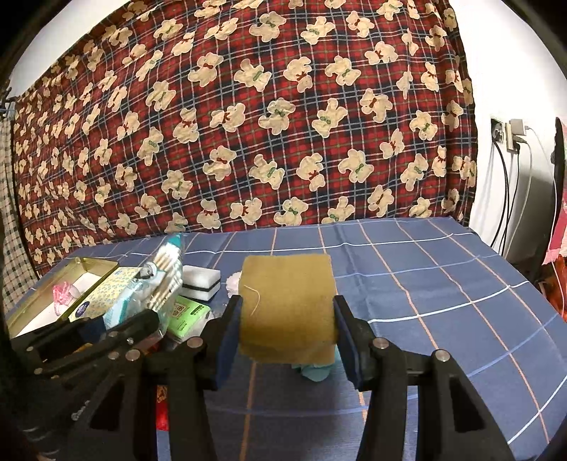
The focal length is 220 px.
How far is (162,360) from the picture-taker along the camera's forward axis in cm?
6.8

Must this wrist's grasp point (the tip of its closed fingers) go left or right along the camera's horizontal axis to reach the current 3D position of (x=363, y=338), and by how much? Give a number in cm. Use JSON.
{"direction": "right", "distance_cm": 3.1}

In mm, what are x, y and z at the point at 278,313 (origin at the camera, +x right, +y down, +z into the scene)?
(-4, 36, 110)

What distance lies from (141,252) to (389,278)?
49.2 cm

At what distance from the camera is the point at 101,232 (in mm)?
480

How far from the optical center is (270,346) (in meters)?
0.108

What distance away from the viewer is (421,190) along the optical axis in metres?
0.431

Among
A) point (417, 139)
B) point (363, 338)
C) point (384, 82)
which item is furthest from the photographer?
point (417, 139)

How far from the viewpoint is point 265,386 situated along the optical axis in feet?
0.508

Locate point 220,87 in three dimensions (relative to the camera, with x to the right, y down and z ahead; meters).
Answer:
(-0.127, -0.305, 0.331)

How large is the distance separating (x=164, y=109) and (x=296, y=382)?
1.653 feet

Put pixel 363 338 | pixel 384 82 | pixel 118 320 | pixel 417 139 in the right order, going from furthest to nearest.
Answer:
1. pixel 417 139
2. pixel 384 82
3. pixel 118 320
4. pixel 363 338

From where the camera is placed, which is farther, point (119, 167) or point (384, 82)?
point (119, 167)

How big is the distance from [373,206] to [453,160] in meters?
0.246

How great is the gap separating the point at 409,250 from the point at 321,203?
21.1 centimetres

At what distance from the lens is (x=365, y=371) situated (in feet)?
0.210

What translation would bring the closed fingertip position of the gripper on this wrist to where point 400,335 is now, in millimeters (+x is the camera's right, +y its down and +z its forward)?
(115, 56, 55)

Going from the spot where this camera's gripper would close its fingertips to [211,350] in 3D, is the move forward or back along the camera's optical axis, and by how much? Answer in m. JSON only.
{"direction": "back", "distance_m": 0.055}

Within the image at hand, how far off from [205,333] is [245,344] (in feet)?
0.110

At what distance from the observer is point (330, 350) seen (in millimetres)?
106

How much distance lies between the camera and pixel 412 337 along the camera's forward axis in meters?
0.179

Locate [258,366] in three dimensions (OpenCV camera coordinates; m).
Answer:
(-0.025, 0.110, 0.174)

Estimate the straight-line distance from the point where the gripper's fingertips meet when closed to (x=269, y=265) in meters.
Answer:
0.027

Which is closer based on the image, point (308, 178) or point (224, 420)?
point (224, 420)

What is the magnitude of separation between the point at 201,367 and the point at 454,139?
1.918ft

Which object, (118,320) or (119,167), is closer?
(118,320)

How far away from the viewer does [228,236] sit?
17.68 inches
